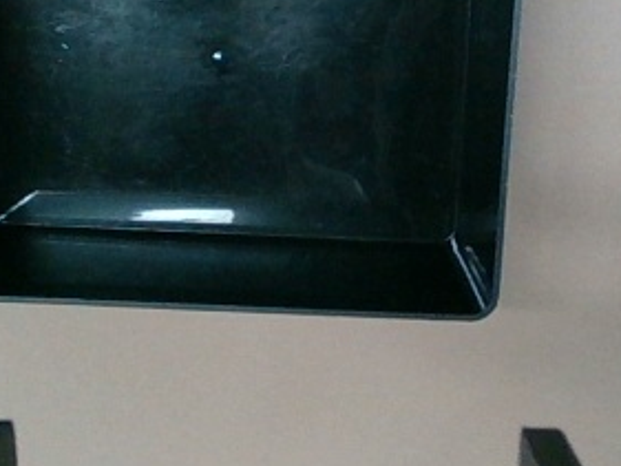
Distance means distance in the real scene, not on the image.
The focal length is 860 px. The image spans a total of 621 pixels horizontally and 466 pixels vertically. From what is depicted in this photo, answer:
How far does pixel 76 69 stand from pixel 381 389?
0.929 ft

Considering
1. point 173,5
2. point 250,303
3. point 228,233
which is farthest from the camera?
point 228,233

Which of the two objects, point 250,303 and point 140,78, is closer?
point 250,303

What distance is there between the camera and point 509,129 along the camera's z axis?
42.7 centimetres

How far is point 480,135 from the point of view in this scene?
0.48 m

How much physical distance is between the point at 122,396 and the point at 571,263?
1.001 feet

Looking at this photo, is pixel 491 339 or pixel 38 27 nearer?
pixel 38 27

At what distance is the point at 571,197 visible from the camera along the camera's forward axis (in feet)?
1.74

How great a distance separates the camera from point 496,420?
575mm

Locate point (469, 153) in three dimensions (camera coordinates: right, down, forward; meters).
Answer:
(0.095, -0.048, 0.505)

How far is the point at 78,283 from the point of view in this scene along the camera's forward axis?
474mm

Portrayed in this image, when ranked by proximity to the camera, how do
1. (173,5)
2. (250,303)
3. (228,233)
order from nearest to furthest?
(250,303), (173,5), (228,233)

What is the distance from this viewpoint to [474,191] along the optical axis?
0.50 meters

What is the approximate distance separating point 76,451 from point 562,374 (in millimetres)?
327

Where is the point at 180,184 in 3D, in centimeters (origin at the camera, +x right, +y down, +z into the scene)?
(-8.2, -3.2, 54.2)

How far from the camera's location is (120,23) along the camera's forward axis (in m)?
0.51

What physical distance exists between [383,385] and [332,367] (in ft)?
0.12

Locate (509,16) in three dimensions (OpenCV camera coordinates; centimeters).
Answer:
(10.0, -10.9, 42.0)

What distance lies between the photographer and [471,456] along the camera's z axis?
58.3 cm

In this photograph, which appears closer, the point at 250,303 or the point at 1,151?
the point at 250,303

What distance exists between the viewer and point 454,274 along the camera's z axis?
1.629ft

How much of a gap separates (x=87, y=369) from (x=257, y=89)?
0.22 meters

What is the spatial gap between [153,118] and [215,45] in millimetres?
60
